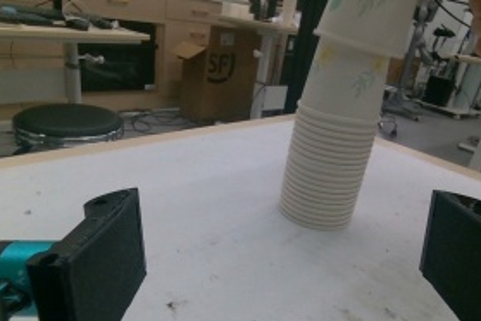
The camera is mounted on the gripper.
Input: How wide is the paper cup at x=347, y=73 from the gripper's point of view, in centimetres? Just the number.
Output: 6
